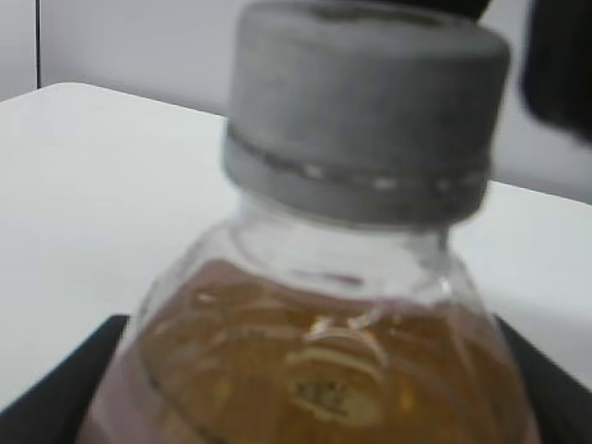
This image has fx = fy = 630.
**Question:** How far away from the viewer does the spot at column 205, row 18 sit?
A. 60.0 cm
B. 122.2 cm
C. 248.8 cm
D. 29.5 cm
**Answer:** A

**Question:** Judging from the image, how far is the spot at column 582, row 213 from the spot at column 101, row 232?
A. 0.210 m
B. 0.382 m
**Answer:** B

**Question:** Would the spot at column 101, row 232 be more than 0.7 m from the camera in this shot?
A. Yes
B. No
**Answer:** B

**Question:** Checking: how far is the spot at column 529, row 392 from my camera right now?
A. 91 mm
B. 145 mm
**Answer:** A

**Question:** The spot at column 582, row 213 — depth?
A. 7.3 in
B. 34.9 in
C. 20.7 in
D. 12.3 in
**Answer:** C

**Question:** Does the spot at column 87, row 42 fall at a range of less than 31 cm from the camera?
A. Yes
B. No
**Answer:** B

